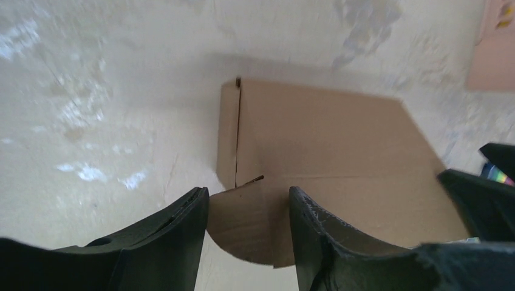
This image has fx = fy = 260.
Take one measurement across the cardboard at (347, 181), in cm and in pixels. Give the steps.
Real span ≈ 19.3 cm
Edge pixels: (217, 168), (444, 191)
Apparent span = sqrt((444 - 217)^2 + (191 - 168)^2) = 228 px
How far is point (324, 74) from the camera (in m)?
0.288
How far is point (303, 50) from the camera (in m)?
0.272
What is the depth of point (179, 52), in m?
0.230
